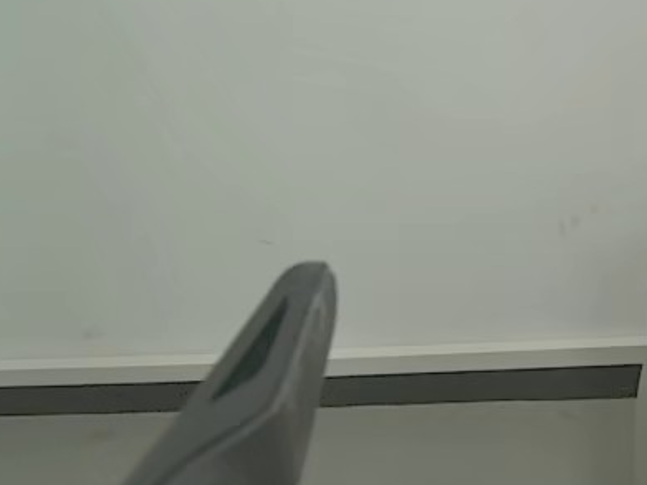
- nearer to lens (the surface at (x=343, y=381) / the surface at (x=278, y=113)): The surface at (x=278, y=113).
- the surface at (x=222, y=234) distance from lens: 0.784 meters.
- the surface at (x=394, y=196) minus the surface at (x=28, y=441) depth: -0.187 meters.
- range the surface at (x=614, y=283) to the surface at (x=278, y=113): 0.340 meters.
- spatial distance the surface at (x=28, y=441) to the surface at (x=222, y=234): 0.324 meters.
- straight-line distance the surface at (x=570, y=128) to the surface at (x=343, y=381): 0.353 meters.
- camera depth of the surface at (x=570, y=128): 0.655 meters.
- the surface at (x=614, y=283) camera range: 0.720 meters.
